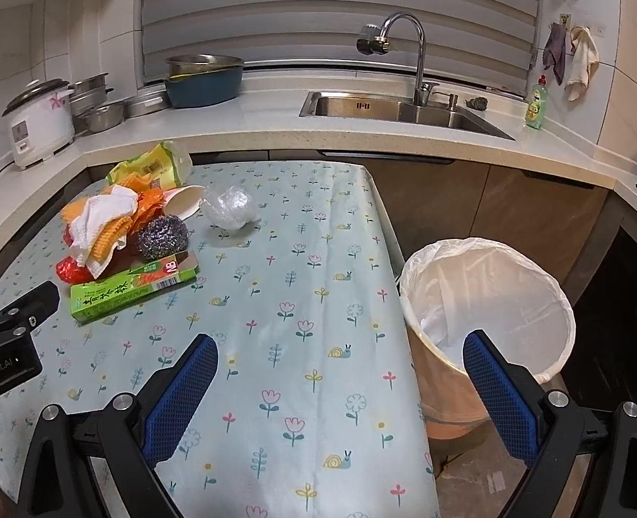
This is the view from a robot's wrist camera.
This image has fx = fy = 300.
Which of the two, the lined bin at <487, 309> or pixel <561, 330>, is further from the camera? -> The lined bin at <487, 309>.
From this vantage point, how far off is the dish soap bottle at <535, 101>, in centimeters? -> About 79.9 centimeters.
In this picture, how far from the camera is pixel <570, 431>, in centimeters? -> About 4.6 centimeters.
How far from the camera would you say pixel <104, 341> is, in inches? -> About 10.1 inches.
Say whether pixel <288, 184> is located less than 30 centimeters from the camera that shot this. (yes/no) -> No.
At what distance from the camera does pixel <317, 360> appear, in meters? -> About 0.252 meters.
